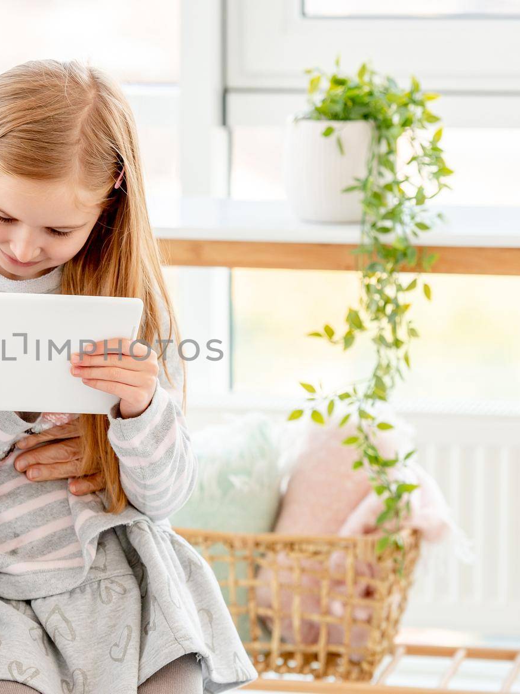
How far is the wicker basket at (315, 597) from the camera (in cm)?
399.2
